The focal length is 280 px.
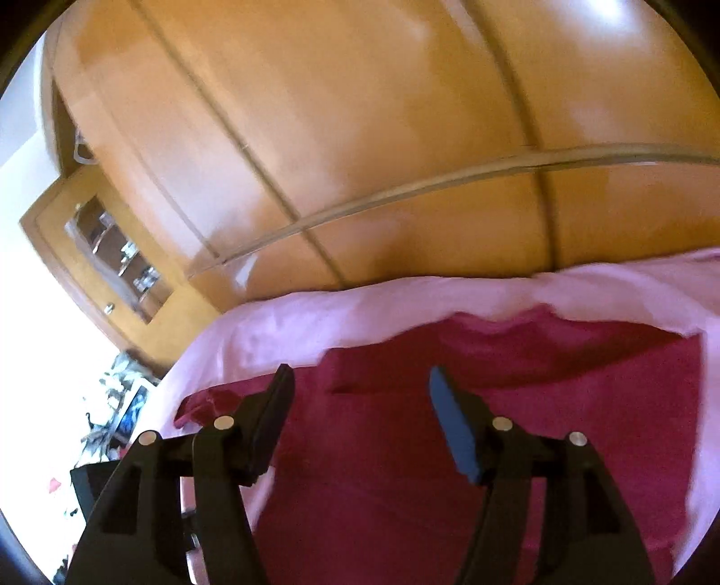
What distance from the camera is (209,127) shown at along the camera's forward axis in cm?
34.8

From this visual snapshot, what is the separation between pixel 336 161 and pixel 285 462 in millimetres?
365

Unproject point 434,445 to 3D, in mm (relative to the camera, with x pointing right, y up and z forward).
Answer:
(55, -109, 178)

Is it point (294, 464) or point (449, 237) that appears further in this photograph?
point (449, 237)

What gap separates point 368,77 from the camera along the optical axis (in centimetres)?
23.6

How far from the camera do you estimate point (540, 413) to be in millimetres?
149

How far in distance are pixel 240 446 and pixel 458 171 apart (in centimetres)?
32.9

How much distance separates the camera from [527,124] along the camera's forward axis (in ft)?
0.681

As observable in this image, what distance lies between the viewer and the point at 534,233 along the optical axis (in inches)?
11.55

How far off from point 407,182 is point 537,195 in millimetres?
165

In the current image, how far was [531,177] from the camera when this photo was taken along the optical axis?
0.249 m

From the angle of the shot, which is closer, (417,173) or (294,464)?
(294,464)

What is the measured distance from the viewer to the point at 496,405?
173mm

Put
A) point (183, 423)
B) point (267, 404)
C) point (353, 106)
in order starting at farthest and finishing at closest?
point (183, 423)
point (353, 106)
point (267, 404)

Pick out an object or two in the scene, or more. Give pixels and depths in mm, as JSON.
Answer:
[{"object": "wooden wardrobe", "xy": [360, 135], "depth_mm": 300}]

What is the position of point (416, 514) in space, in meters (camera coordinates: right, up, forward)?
(0.039, -0.147, 0.142)

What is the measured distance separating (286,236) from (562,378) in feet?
1.515

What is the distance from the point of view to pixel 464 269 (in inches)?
15.08
